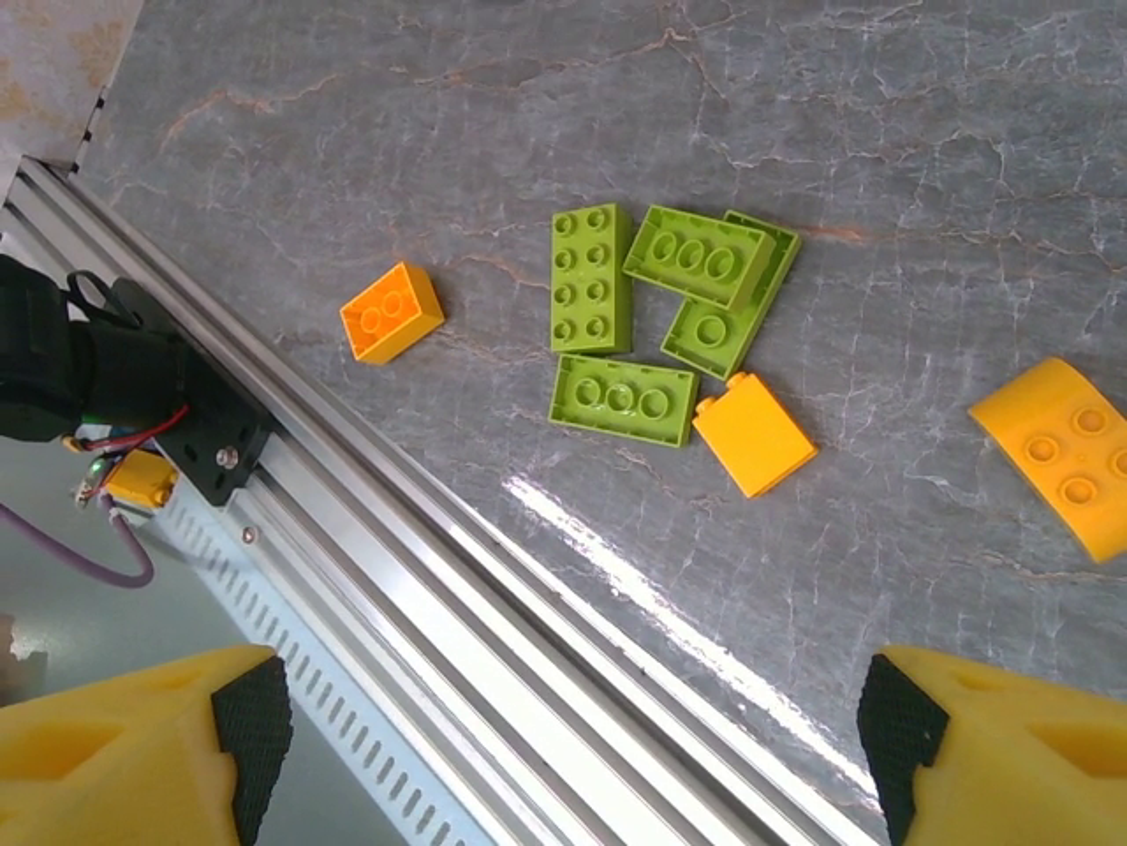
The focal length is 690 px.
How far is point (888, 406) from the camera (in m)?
0.259
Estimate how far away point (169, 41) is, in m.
0.505
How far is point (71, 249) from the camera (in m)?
0.548
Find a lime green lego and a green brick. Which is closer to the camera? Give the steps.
Lime green lego: at (710, 259), depth ≈ 27.2 cm
Green brick: at (617, 397), depth ≈ 30.3 cm
Comparison: 27.2 < 30.3
Closer to the camera: lime green lego
